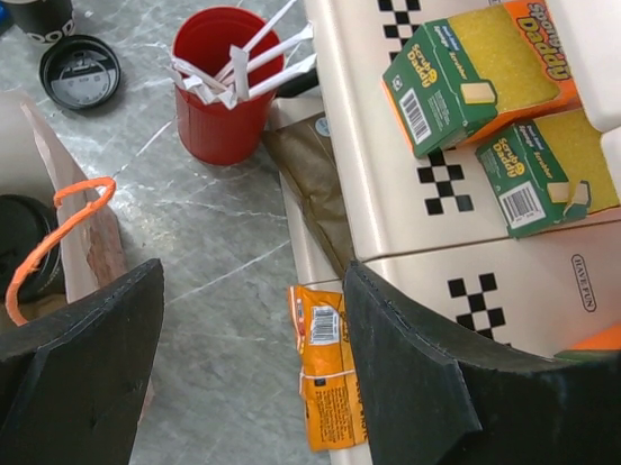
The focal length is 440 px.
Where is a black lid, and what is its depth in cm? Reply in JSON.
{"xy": [79, 72], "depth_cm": 53.4}
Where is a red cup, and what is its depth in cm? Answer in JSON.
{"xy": [219, 136], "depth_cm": 46.0}
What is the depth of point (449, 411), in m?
0.061
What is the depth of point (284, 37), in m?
0.599
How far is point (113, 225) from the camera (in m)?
0.470
